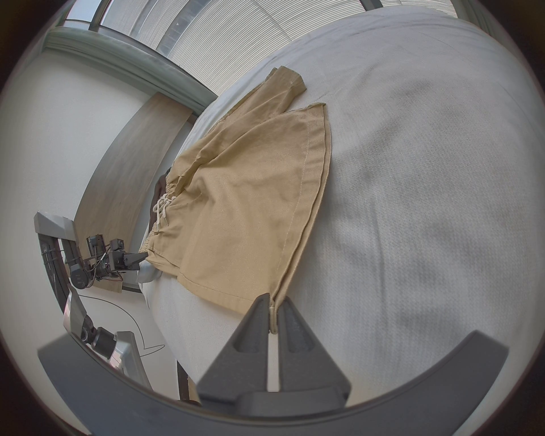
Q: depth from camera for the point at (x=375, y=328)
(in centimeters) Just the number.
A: 6
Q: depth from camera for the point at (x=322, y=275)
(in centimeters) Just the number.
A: 10
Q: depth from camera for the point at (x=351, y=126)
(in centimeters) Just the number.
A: 12
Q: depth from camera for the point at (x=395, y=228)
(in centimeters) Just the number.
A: 8
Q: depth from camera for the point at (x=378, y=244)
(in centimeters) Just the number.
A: 8
